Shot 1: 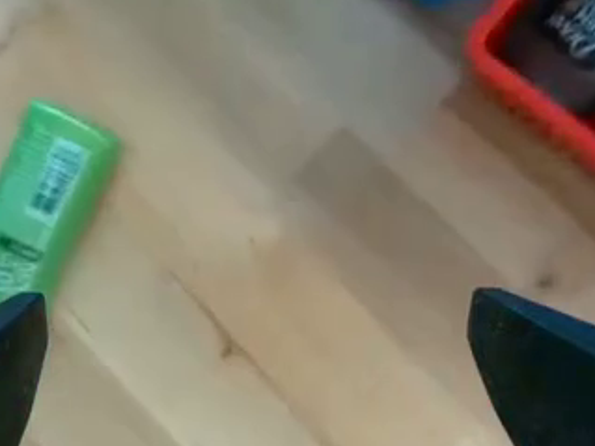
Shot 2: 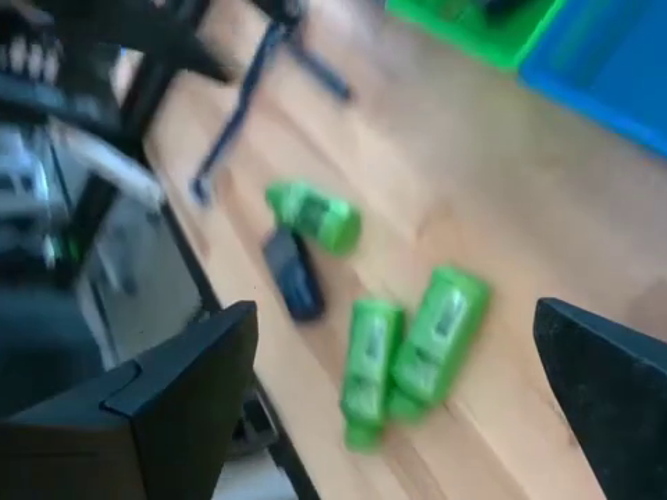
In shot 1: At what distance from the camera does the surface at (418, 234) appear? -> That's 0.236 m.
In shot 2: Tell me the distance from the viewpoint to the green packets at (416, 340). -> Its depth is about 0.273 m.
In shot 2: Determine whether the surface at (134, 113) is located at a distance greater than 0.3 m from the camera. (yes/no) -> Yes.
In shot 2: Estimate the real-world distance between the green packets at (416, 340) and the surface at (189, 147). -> Around 0.390 m, point to point.
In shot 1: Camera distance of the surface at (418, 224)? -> 0.236 m, roughly.
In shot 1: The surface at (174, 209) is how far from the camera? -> Somewhere near 0.237 m.
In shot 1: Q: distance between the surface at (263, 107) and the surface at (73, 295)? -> Estimated: 0.107 m.
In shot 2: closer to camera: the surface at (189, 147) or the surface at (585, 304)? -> The surface at (585, 304) is closer to the camera.
